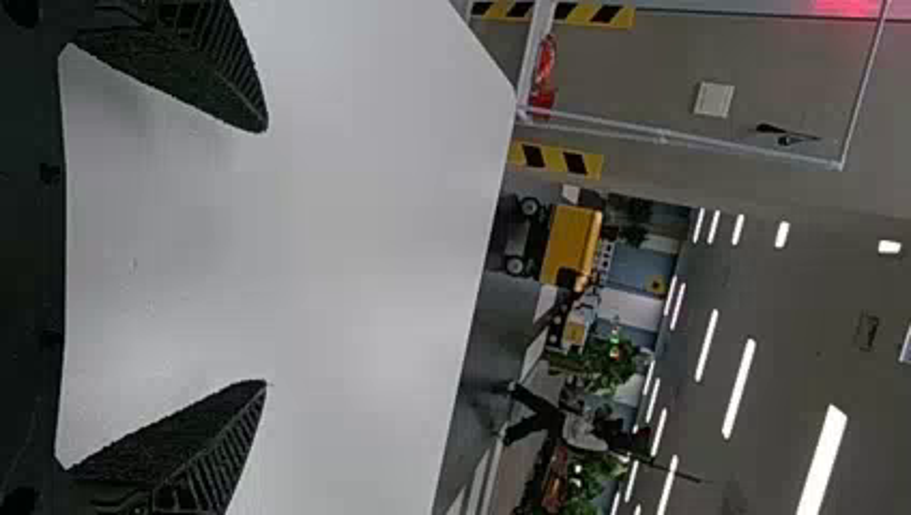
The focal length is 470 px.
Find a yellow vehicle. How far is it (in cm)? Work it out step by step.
Location: (555, 260)
Endpoints: (545, 282), (561, 204)
Span in the image = sqrt((561 - 545)^2 + (282 - 204)^2) = 80 px
Real span ≈ 69.9 cm
Depth = focal length * real span / span in the image = 470 * 69.9 / 80 = 410.7 cm
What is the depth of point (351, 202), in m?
0.29
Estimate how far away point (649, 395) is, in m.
11.14
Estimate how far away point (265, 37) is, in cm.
20.4
